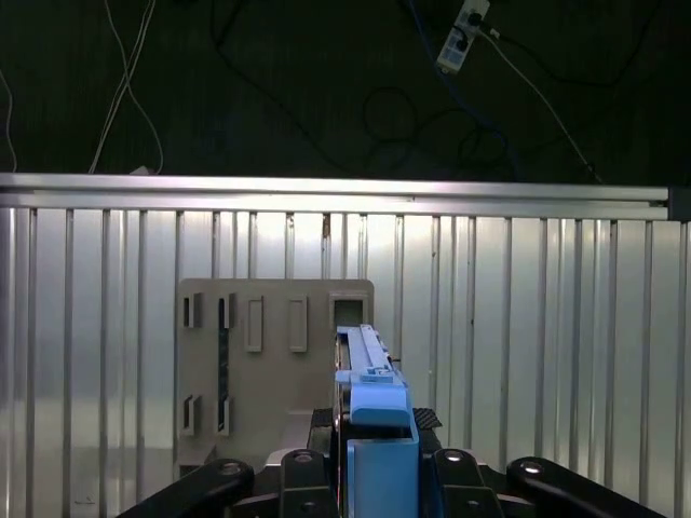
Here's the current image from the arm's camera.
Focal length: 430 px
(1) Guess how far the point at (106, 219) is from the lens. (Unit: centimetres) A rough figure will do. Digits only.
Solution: 47
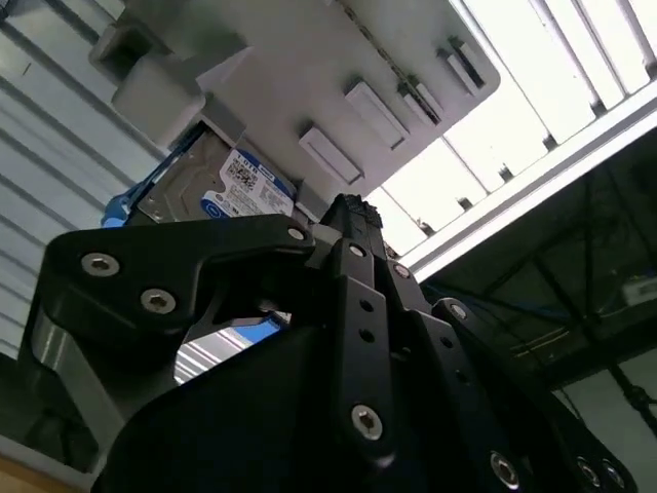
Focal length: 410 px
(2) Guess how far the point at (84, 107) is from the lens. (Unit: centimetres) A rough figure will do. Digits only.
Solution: 31
